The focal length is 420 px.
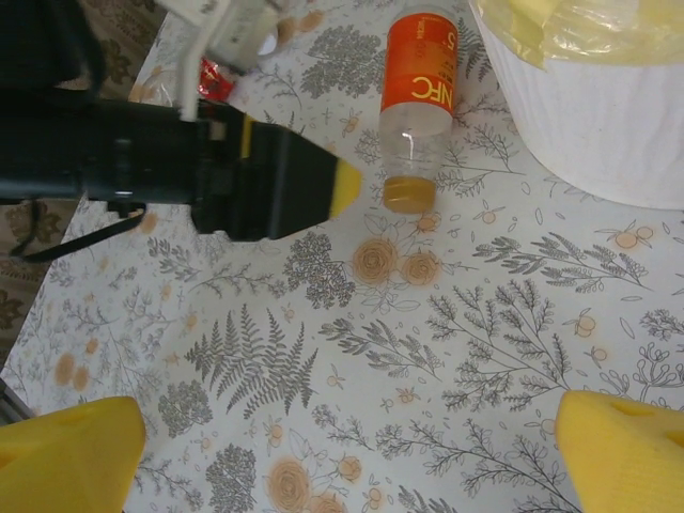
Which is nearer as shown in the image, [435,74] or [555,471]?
[555,471]

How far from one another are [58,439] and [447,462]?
0.873 feet

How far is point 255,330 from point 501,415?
0.223m

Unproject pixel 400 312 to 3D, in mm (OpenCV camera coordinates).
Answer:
(43, 44, 328)

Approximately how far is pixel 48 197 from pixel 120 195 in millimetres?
33

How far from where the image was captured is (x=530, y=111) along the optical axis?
0.773 feet

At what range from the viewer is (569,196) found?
29.3cm

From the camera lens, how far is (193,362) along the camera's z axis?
1.368 feet

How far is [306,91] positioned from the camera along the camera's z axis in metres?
0.450

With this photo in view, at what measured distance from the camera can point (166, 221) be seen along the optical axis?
502 millimetres

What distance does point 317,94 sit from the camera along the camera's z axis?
439mm

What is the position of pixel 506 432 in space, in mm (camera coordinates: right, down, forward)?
(105, 115, 270)

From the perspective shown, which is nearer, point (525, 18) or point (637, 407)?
point (637, 407)

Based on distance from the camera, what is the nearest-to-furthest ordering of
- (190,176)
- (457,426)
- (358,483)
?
(190,176) < (457,426) < (358,483)

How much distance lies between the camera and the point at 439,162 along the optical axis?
1.071 feet

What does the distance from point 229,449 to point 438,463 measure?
18.9 centimetres

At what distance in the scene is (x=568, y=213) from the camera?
11.41 inches

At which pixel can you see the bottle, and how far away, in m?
[419,96], 0.310 m
